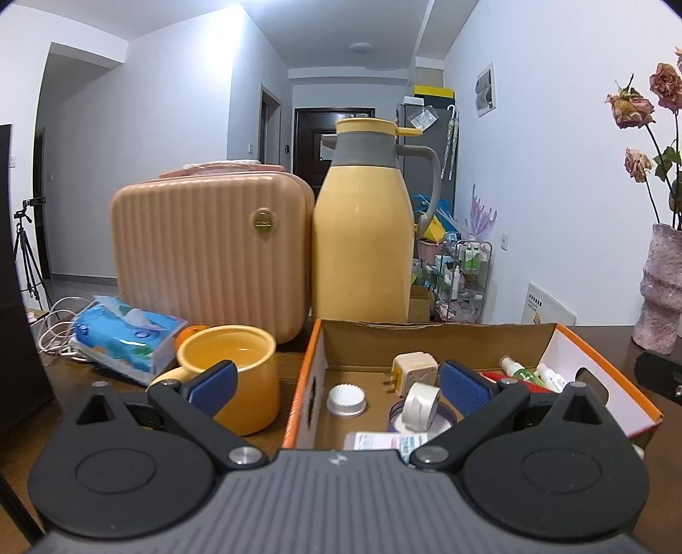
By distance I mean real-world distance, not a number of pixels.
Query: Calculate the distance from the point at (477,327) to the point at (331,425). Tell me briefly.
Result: My estimate is 21.0 cm.
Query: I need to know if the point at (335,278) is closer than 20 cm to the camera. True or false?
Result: false
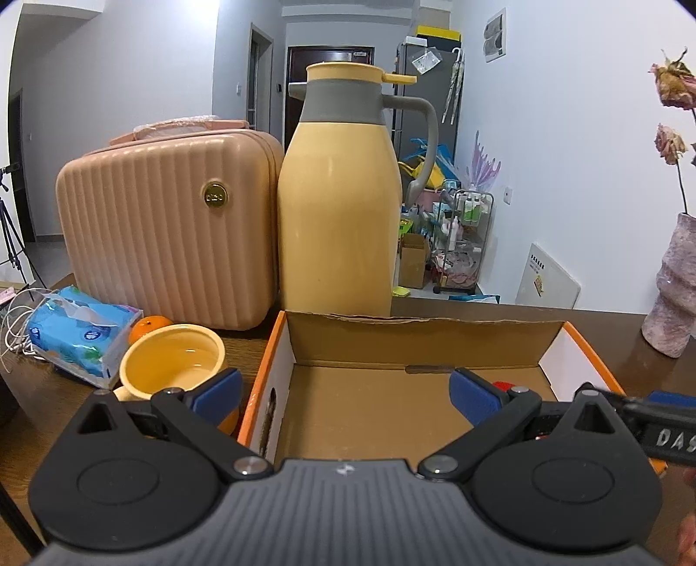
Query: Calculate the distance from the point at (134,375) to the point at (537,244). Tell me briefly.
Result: My estimate is 148.4 cm.
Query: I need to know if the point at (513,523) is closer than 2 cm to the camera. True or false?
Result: false
